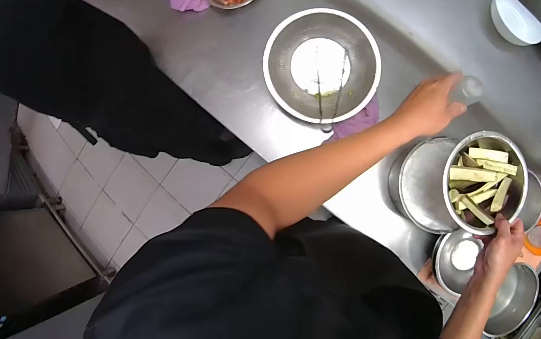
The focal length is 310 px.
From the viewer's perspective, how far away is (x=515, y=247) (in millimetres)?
370

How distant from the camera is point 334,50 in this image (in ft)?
2.10

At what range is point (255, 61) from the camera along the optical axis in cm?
71.9

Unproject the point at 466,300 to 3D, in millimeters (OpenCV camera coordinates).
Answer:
(319, 228, 399)

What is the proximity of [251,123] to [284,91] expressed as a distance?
0.13 meters

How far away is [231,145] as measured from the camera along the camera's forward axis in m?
1.24

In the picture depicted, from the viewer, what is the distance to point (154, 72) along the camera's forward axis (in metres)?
0.68

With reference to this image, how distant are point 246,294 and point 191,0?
2.546 feet

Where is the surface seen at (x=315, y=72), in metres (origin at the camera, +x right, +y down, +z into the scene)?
(0.099, -0.214, 0.650)

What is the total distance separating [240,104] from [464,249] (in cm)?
64.8

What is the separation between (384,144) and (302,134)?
309mm

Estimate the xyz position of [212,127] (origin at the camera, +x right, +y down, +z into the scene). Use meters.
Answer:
(-0.195, -0.138, 1.009)

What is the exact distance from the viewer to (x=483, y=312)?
0.36 meters

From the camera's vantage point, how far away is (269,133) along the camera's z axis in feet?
2.33

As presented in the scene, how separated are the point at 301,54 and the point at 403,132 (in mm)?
343

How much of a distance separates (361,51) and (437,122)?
0.28 m

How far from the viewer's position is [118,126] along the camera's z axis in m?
0.70

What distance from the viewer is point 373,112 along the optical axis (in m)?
0.66
